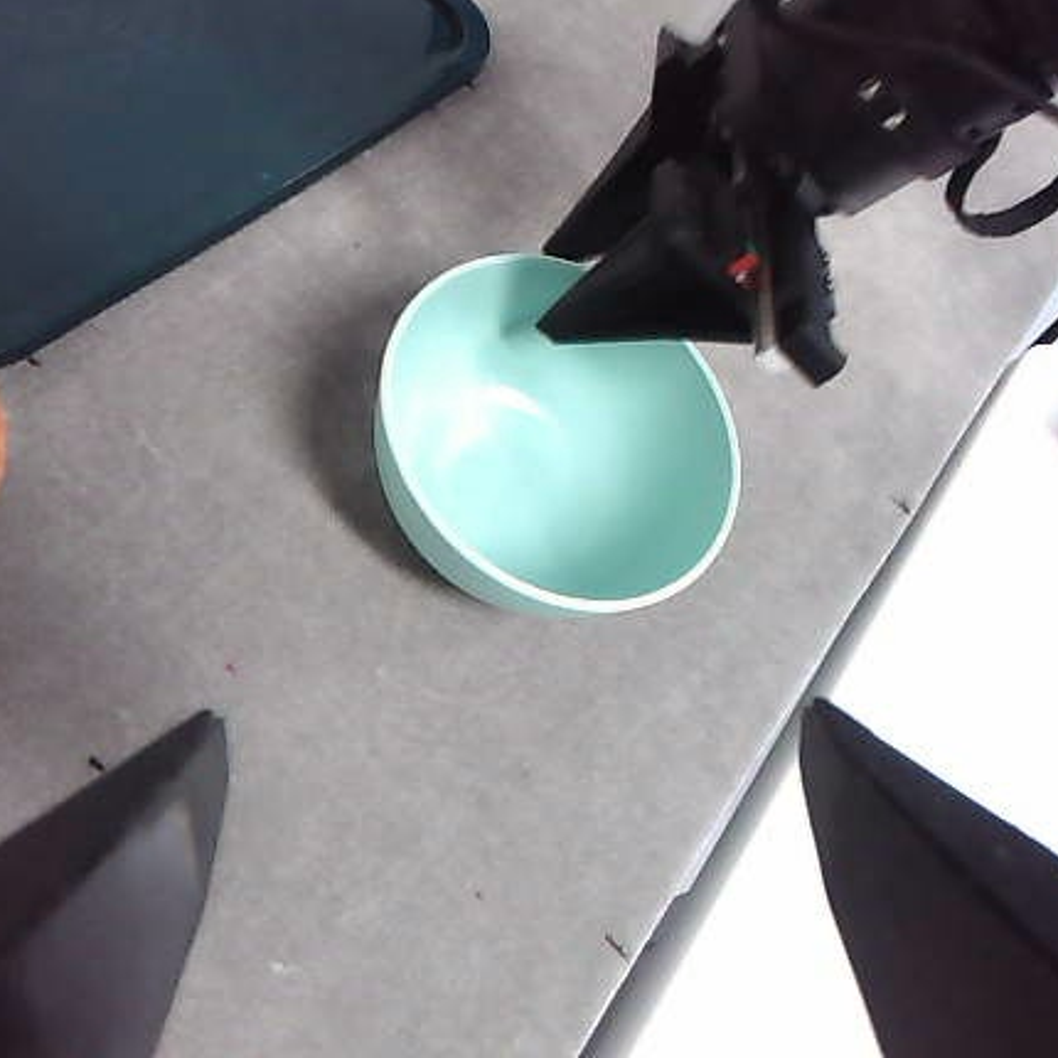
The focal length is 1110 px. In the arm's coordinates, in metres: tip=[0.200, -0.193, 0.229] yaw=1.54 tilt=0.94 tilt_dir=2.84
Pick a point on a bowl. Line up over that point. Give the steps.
Bowl: at (552, 441)
Where the gripper would land: (255, 965)
Error right in the image ~ 0.084 m
Error up in the image ~ 0.173 m
Image right, in the arm's axes = (cos(yaw), sin(yaw)) = (cos(1.54), sin(1.54)) = (0.031, 1.000)
Image up, in the arm's axes = (-sin(yaw), cos(yaw)) = (-1.000, 0.031)
Move = error right * image right + error up * image up = 0.084 * (0.031, 1.000) + 0.173 * (-1.000, 0.031) = (-0.170, 0.089) m
Target = tip + move = (0.200, -0.193) + (-0.170, 0.089) = (0.030, -0.104) m
Distance to move = sqrt((-0.170)**2 + 0.089**2) = 0.192 m
Lined up already (within 0.02 m)? 0.192 >= 0.02, so no
